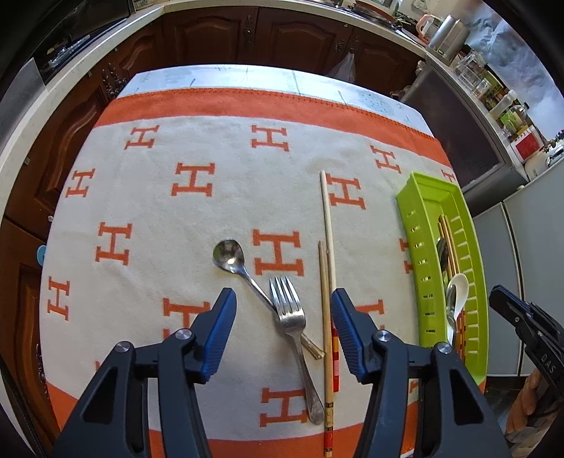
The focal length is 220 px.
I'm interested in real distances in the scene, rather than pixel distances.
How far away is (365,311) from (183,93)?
0.39 meters

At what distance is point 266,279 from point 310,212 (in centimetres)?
8.5

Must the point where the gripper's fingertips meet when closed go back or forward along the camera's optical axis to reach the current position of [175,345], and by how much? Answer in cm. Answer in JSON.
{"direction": "back", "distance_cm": 6.3}

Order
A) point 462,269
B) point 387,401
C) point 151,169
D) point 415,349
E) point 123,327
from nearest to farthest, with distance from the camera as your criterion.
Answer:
point 387,401 → point 415,349 → point 123,327 → point 151,169 → point 462,269

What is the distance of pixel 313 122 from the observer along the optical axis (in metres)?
0.28

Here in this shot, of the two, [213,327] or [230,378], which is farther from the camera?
[230,378]

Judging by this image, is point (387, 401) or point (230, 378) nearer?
point (387, 401)

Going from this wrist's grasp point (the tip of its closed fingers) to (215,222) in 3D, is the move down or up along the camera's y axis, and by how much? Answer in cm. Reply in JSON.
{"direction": "up", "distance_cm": 5.1}

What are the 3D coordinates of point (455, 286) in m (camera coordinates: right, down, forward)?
(0.229, 0.062, 0.211)

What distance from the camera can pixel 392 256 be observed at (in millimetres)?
229

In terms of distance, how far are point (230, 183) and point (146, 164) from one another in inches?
4.37

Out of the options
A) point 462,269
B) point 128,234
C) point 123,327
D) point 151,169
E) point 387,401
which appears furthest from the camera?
point 462,269

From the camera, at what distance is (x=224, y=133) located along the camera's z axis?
24.4 cm

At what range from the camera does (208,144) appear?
9.24 inches

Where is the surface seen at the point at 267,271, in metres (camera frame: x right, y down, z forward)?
(-0.012, 0.030, 0.199)

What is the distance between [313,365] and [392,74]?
1124mm

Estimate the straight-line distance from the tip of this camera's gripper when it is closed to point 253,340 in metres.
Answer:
0.07

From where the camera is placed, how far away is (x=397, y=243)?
0.24m

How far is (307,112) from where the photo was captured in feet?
0.93

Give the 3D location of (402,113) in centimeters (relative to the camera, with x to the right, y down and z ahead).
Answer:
(27.0, -27.7, 36.4)

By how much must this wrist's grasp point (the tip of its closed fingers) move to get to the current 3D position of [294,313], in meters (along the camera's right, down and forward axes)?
(0.012, 0.027, 0.044)

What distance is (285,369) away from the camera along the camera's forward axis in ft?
0.56

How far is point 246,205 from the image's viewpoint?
0.22 metres

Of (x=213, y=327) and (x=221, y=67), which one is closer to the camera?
(x=213, y=327)

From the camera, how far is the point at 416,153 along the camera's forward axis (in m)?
0.31

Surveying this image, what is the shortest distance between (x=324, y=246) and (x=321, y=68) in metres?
0.89

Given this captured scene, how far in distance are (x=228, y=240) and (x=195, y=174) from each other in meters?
0.09
